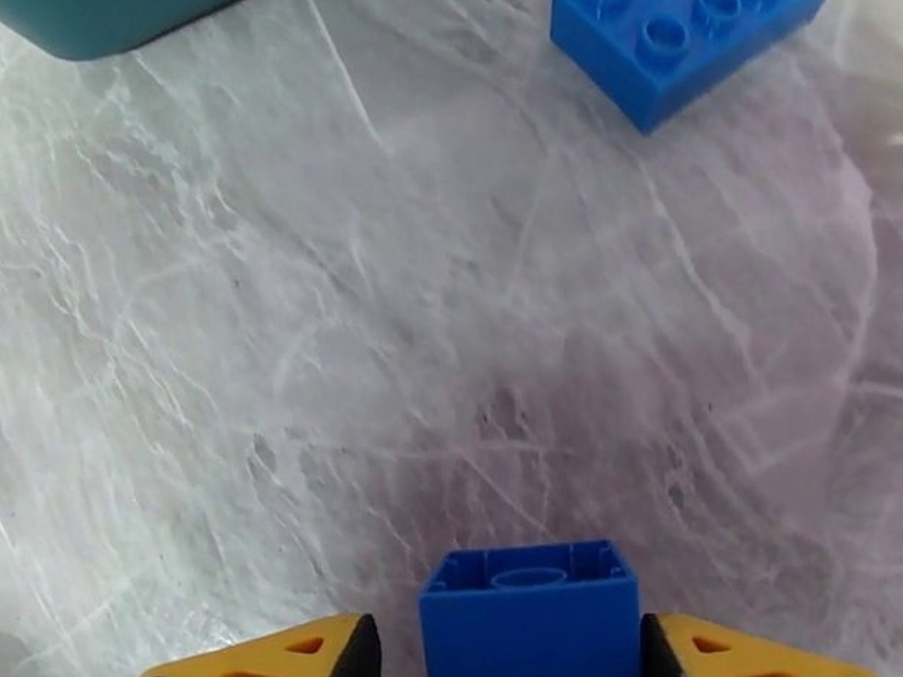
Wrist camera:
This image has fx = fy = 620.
With a forward move of 100 mm, do the fingertips end up short of where they'd be level with the blue lego near column 671, row 15?
Answer:
nope
If I jog the gripper right, will it be heading toward the blue lego near column 671, row 15?
Answer:
yep
Quick one: down or up in the image to get the gripper clear of the blue lego near column 671, row 15?
Answer:
down
